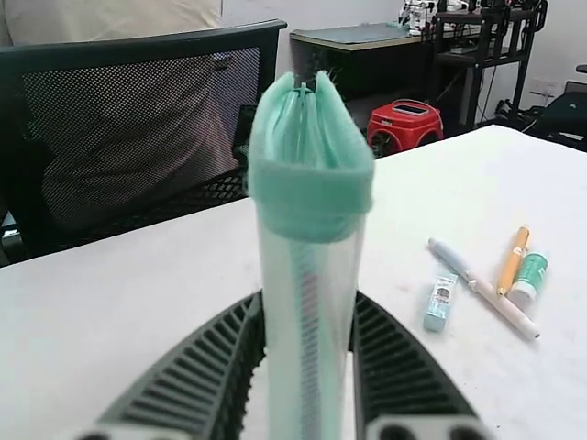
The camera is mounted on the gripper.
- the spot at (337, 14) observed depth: 260.0 cm
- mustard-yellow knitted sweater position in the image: not visible
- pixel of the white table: (110, 302)
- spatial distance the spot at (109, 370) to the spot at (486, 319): 30.9 cm
